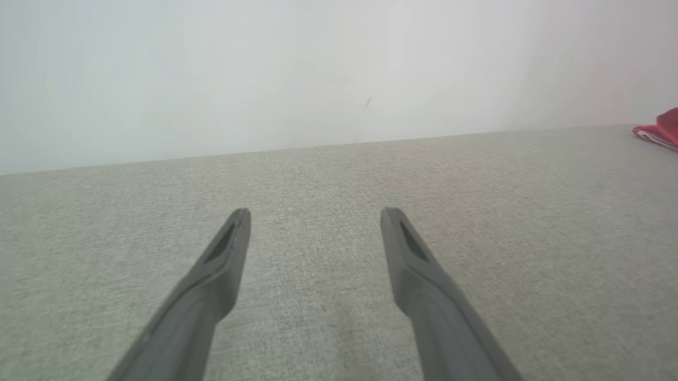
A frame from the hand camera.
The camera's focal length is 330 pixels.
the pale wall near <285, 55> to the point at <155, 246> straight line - 34.0 cm.
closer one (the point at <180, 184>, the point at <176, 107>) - The point at <180, 184>.
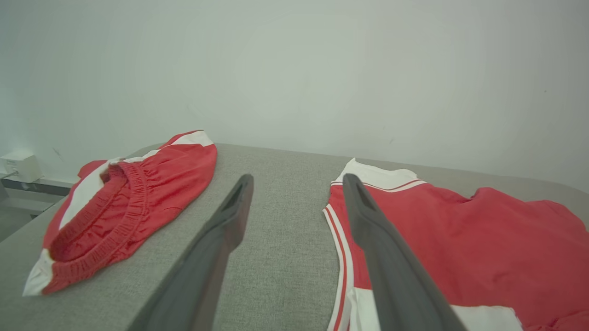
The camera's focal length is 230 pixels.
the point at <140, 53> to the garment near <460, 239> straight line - 76.4 cm.
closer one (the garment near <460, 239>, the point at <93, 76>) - The garment near <460, 239>.
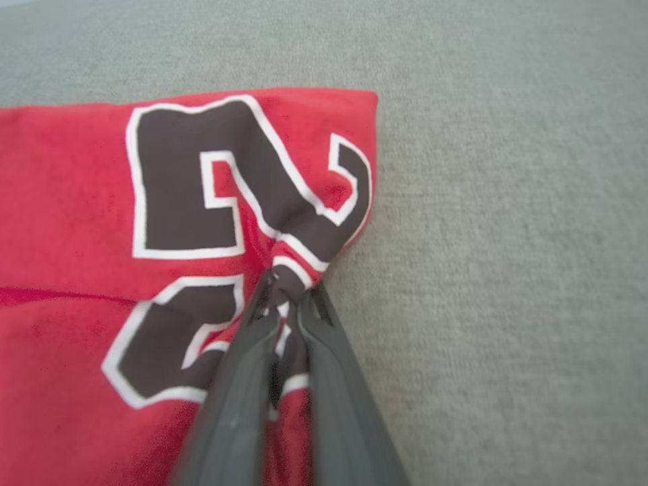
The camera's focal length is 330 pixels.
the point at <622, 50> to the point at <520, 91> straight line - 6.2 cm.
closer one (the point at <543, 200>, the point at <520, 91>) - The point at <543, 200>.
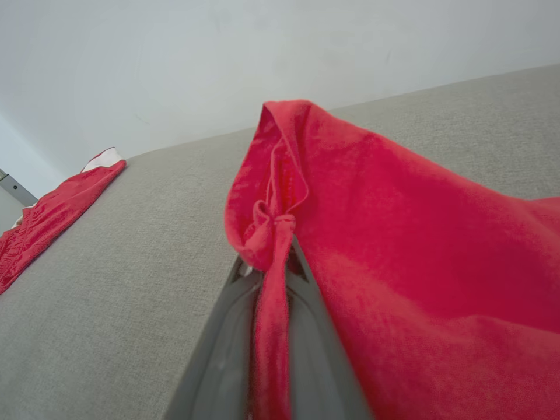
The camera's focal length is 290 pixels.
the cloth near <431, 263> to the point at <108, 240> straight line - 31.8 cm.
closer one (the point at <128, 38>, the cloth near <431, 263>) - The cloth near <431, 263>.
